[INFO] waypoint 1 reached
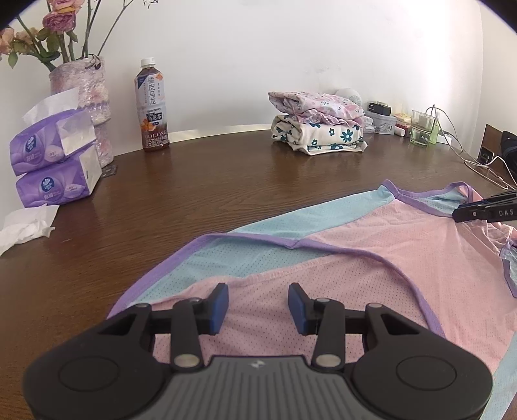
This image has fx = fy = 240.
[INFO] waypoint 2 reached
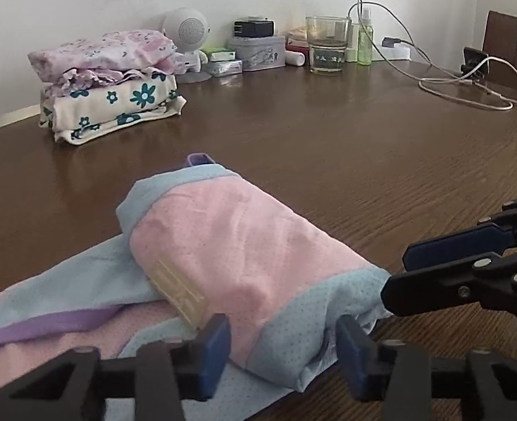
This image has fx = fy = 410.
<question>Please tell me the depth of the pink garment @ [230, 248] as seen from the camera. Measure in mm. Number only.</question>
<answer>201</answer>
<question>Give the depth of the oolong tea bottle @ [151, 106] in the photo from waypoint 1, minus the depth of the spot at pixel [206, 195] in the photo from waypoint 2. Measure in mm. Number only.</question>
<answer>178</answer>
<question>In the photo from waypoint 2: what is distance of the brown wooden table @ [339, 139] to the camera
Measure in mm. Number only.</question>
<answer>427</answer>
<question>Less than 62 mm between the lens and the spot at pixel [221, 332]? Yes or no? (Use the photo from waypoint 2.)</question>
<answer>no</answer>
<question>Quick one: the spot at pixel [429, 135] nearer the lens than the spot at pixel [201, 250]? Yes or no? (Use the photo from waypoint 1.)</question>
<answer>no</answer>
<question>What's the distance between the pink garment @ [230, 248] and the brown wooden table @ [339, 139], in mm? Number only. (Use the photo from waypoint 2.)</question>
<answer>266</answer>
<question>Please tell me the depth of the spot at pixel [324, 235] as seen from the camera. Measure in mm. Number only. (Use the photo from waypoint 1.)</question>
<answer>226</answer>
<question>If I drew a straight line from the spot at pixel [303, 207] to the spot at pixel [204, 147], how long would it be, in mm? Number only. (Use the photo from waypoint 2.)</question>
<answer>152</answer>
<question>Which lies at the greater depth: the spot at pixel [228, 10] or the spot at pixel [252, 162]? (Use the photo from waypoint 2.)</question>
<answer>spot at pixel [228, 10]</answer>
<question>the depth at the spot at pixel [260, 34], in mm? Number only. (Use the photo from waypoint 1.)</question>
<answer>446</answer>
